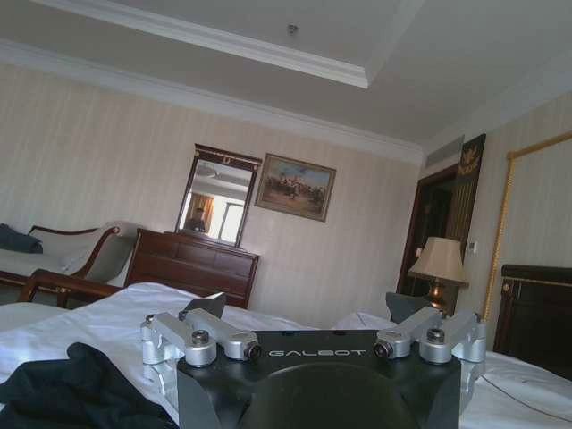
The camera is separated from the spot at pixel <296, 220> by 370 centimetres.
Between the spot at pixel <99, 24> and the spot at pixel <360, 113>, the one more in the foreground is the spot at pixel <99, 24>.
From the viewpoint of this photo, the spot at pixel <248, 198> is 365 centimetres away.
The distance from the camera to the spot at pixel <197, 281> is 315 centimetres.
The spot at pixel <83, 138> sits 360 centimetres from the camera.
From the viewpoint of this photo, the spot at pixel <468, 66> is 236 centimetres away.
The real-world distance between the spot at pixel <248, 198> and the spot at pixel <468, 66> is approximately 223 centimetres.
